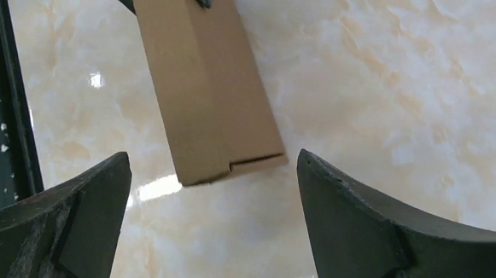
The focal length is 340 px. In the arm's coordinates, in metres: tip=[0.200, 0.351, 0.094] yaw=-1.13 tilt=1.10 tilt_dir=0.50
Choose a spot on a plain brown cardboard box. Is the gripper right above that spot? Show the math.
Plain brown cardboard box: pixel (219, 124)
Where the gripper would land: (214, 160)
Offset right in the image ≈ 0.003 m
Offset up in the image ≈ 0.015 m
Image right, in the arm's axes = (cos(yaw), sin(yaw)) = (cos(-1.13), sin(-1.13)) = (0.427, -0.904)
Image up, in the arm's axes = (-sin(yaw), cos(yaw)) = (0.904, 0.427)
Move = offset right × image right + offset up × image up = 0.003 × (0.427, -0.904) + 0.015 × (0.904, 0.427) = (0.015, 0.004) m
Target = tip + move = (0.200, 0.351) + (0.015, 0.004) = (0.215, 0.355) m
Length of the move = √(0.015² + 0.004²) = 0.016 m
Lined up (within 0.02 m)? 0.016 < 0.02, so yes
